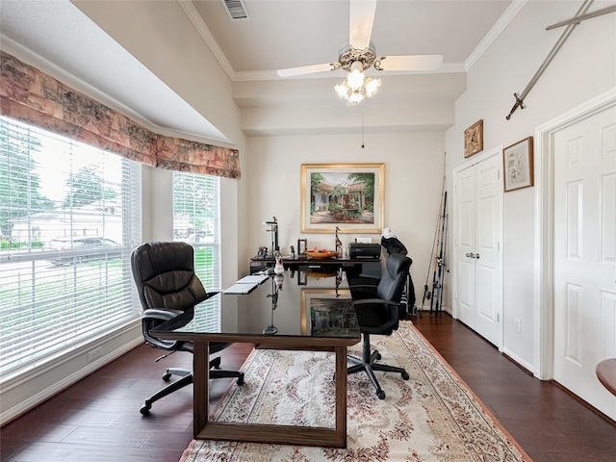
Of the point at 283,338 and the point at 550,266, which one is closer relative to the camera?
the point at 283,338

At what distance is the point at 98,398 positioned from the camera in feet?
5.92

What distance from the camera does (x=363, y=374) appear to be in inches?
80.8

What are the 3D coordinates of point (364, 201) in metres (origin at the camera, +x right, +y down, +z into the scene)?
(0.84, -0.44, 3.81)

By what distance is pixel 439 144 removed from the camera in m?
3.74

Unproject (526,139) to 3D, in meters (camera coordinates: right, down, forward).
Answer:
(1.82, -0.77, 2.13)

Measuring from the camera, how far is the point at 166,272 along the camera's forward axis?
196 cm

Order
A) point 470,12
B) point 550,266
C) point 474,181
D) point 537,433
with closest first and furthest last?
1. point 537,433
2. point 550,266
3. point 470,12
4. point 474,181

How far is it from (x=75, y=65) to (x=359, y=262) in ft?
10.7

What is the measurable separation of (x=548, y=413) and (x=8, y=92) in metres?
3.83

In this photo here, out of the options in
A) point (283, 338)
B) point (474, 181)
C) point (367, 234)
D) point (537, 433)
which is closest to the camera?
point (283, 338)

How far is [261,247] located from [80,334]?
213 cm

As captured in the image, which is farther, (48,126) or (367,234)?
(367,234)

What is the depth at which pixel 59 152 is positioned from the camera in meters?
1.95

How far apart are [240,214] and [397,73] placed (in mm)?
2706

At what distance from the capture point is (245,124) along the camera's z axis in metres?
3.63

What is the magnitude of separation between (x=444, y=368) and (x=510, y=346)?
757 mm

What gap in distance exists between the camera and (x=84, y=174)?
7.12 ft

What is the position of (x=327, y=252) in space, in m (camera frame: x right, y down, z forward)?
(0.28, 0.30, 3.60)

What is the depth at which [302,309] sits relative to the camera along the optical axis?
1651mm

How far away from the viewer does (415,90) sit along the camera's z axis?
3.17 m

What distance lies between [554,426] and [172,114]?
3811 millimetres

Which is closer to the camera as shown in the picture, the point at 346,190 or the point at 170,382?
the point at 170,382
